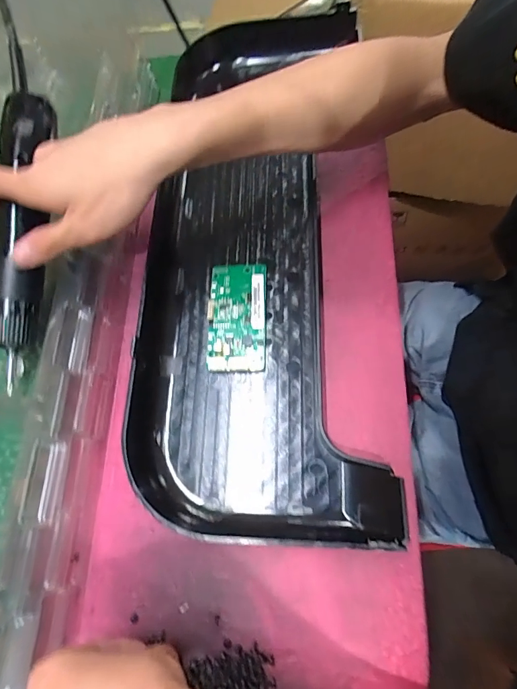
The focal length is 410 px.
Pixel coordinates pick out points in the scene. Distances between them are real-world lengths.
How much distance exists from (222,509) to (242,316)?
0.493ft

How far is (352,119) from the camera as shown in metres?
0.307

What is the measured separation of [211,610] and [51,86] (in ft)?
1.675

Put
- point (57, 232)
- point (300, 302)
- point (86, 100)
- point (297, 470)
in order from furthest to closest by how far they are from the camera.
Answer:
point (86, 100) > point (300, 302) > point (297, 470) > point (57, 232)

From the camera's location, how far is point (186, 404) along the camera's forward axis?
329 mm

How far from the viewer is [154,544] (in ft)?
0.991

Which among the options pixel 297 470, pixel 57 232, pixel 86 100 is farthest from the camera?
pixel 86 100

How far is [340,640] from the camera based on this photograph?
0.883 ft

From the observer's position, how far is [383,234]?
362 mm

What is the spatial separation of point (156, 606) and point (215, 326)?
20.6 centimetres

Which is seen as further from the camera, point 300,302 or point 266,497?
point 300,302

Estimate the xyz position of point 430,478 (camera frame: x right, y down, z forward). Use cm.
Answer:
(20.8, 16.2, 50.8)

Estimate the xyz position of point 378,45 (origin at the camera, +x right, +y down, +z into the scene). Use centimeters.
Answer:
(8.7, -21.7, 29.6)

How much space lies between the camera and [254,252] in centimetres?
37.3

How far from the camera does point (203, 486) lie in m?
0.306

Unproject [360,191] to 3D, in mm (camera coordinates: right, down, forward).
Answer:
(95, -144, 385)

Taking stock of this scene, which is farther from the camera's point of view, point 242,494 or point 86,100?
point 86,100

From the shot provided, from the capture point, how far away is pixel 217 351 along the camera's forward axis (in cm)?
33.2

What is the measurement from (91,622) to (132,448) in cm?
15.7

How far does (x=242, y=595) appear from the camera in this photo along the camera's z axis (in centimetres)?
28.6

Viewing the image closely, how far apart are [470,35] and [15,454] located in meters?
0.429

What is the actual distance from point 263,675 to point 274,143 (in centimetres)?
35.5

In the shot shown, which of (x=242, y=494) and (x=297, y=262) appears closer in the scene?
(x=242, y=494)
